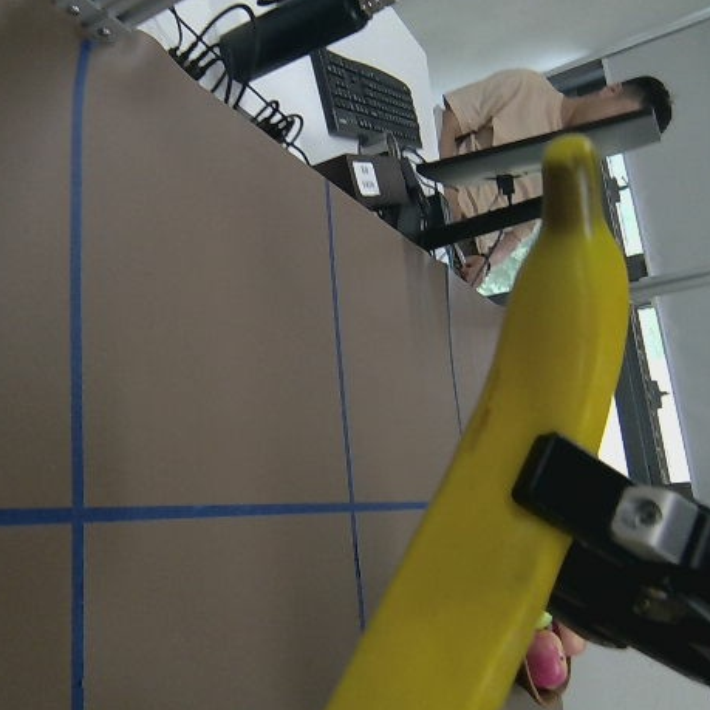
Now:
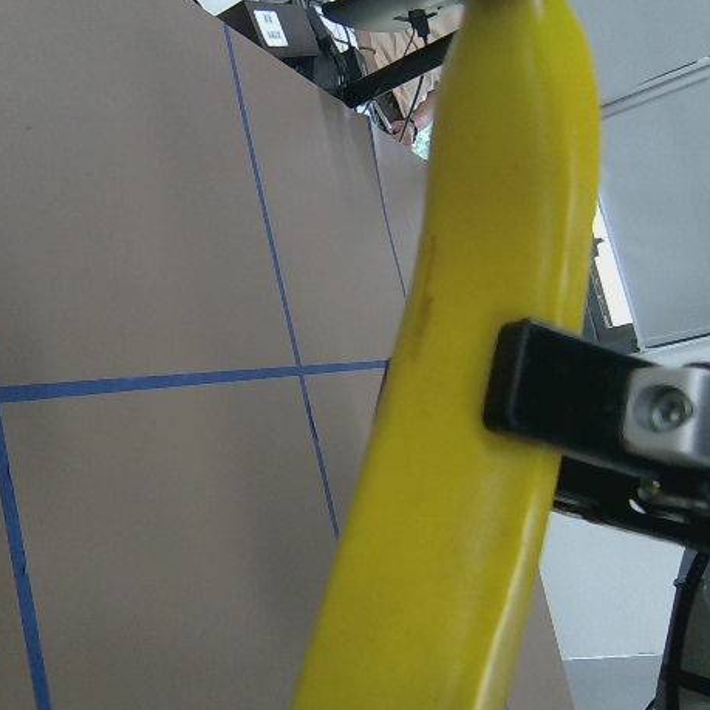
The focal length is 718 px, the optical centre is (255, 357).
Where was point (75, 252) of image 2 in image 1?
[168, 387]
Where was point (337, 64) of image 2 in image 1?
[423, 209]
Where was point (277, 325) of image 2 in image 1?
[336, 462]
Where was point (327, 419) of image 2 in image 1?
[370, 559]
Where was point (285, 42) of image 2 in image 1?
[377, 191]
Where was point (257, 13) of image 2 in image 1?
[355, 164]
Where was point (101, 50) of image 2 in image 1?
[217, 204]
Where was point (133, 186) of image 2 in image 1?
[226, 327]
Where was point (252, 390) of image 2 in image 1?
[305, 525]
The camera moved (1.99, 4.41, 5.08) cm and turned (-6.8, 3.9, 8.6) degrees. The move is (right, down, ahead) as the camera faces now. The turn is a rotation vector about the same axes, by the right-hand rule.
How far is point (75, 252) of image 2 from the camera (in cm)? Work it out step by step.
Same point in image 1: (168, 387)
Lens distortion: small
Without the rotation = (168, 387) rotated by (6.8, -3.9, -8.6) degrees = (117, 318)
Shift in y = 318 - 252 = 66 px
Pixels from centre = 318 - 357 = -39 px
Depth = (focal length · move down - pixels from centre · move ahead) / shift = (718 · 4.41 - (-39) · 5.08) / 66 = (3166.38 - (-198.12)) / 66 = 3364.5 / 66 = 51.0 cm
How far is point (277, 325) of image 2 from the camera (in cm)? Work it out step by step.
Same point in image 1: (336, 462)
Lens distortion: small
Without the rotation = (336, 462) rotated by (6.8, -3.9, -8.6) degrees = (295, 367)
Shift in y = 367 - 325 = 42 px
Pixels from centre = 367 - 357 = 10 px
Depth = (focal length · move down - pixels from centre · move ahead) / shift = (718 · 4.41 - 10 · 5.08) / 42 = (3166.38 - 50.8) / 42 = 3115.58 / 42 = 74.2 cm
